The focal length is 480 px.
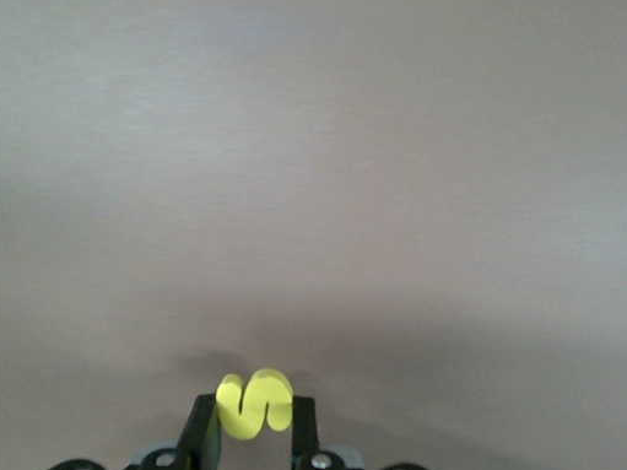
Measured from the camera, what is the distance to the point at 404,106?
17.9cm

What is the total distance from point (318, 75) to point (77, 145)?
94 millimetres

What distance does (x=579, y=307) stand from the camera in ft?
0.60

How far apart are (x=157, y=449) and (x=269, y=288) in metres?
0.07

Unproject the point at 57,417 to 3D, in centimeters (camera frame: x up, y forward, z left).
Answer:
(-7.1, 17.5, 9.9)

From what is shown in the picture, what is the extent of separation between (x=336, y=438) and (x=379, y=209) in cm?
8.9

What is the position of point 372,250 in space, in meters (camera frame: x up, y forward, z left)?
(-0.006, 0.179, -0.022)

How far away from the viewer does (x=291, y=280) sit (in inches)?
7.00

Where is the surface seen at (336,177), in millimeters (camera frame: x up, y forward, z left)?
(21, 178, -8)

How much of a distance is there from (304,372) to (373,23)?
13.2 cm

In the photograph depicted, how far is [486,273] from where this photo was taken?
0.18 meters

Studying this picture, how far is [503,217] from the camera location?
0.18 metres

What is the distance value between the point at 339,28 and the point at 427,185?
2.62 inches

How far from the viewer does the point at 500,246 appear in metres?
0.18

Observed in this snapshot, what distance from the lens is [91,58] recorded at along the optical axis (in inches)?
6.87

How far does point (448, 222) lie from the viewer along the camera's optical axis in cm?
18.0

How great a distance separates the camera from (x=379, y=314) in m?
0.18

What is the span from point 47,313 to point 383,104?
14.9 cm
